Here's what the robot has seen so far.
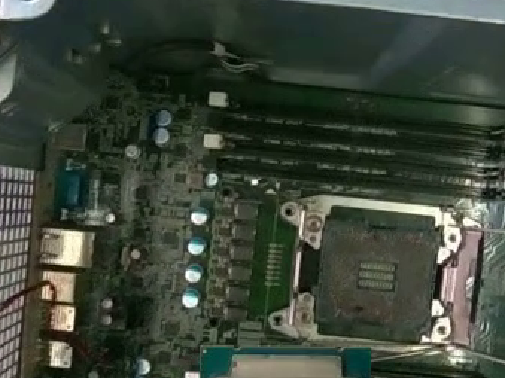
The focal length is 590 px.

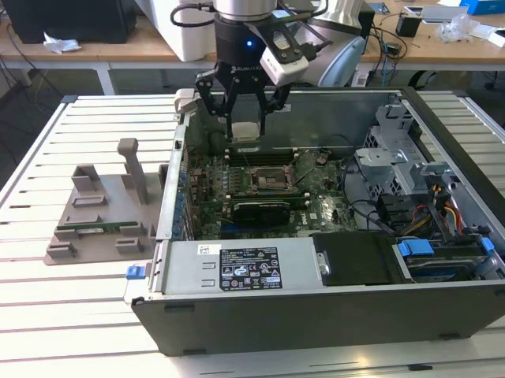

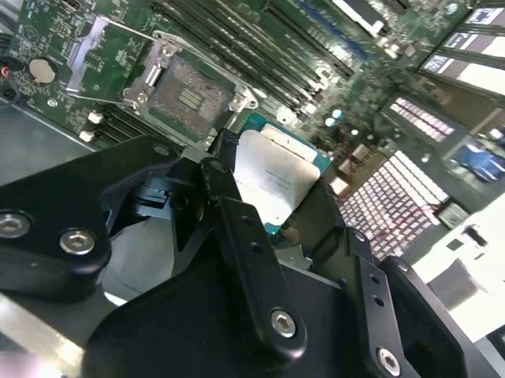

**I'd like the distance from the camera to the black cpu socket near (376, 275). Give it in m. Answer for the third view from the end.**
Roughly 0.297 m from the viewpoint.

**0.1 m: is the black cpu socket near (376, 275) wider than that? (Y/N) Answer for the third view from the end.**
N

